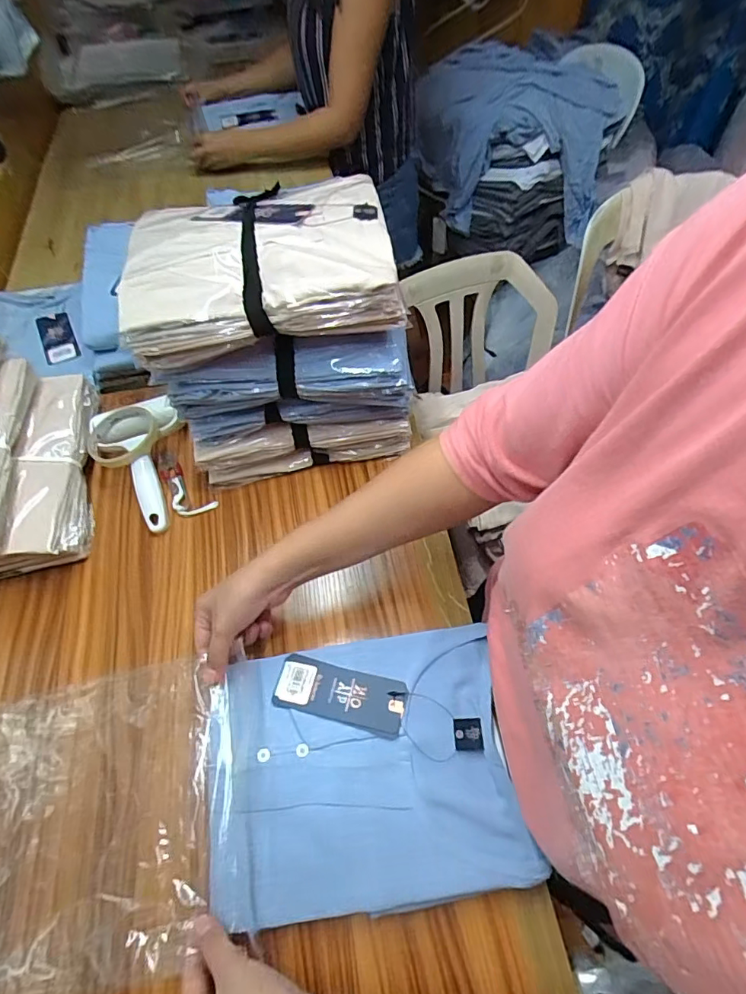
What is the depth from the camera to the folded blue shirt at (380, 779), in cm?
42.9
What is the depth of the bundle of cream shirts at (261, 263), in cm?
49.0
